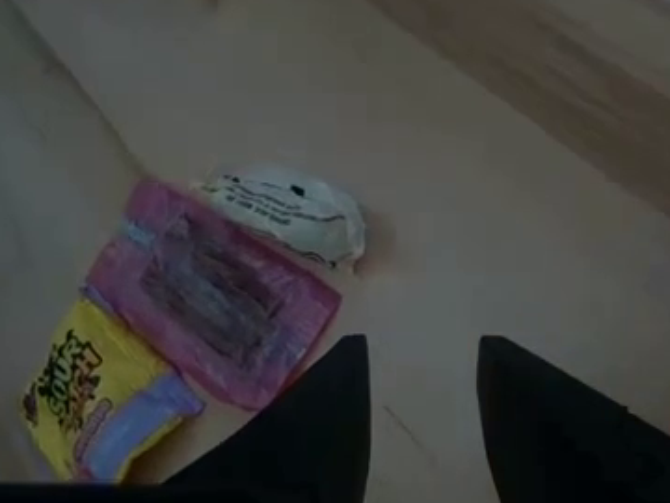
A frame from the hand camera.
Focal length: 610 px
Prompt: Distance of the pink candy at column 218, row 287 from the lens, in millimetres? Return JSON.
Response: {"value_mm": 227}

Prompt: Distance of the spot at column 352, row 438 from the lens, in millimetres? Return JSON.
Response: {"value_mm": 76}

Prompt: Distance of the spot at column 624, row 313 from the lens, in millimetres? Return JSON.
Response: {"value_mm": 163}

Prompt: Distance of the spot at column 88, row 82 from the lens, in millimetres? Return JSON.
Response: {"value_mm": 303}

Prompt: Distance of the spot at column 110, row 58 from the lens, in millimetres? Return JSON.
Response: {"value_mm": 300}

